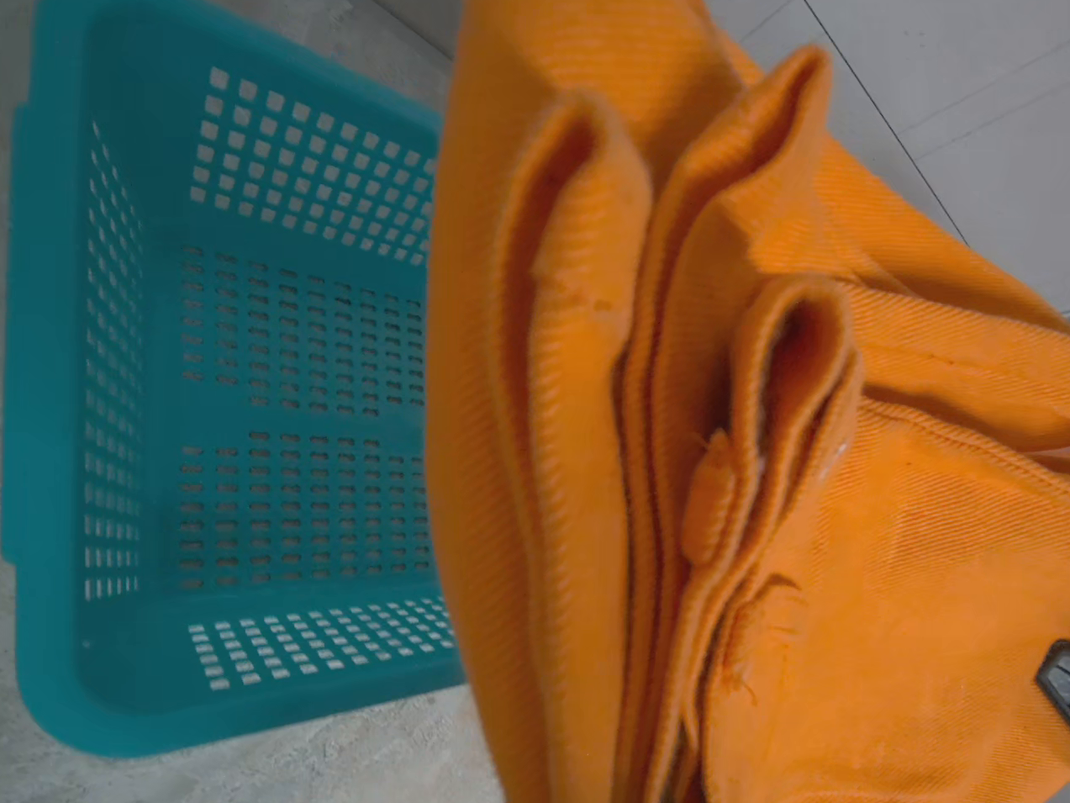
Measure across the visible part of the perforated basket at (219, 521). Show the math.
Actual span ≈ 25.6 cm
Opposite edges: (205, 4), (237, 733)
Span in the image = √((237 - 205)² + (733 - 4)²) = 730 px
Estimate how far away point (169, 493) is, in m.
0.278
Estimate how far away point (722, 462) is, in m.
0.087
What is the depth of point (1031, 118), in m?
0.451
